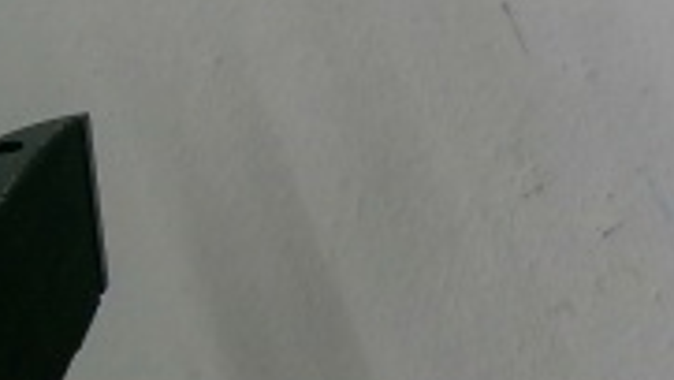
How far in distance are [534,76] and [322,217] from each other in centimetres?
6.2

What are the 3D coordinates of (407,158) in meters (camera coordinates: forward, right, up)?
(0.188, 0.016, 0.008)

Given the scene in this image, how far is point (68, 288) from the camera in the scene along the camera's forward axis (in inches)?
3.71

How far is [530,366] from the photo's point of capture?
0.186 meters

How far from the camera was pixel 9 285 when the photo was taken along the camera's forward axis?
0.079m

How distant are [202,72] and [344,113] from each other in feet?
0.112

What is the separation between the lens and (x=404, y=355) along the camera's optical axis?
0.603 feet

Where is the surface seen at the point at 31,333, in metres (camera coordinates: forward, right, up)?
(0.084, -0.031, -0.014)

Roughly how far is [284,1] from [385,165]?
0.046 metres

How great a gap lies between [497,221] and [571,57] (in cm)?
4.5

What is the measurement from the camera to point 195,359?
7.06 inches

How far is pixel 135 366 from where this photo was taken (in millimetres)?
178

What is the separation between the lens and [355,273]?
18.5 cm

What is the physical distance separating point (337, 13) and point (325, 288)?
6.4cm

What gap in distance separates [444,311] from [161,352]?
0.063m

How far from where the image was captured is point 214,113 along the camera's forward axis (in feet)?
0.607

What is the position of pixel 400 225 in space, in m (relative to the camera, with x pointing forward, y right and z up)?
(0.187, 0.014, -0.008)

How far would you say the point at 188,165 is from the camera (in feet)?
0.601
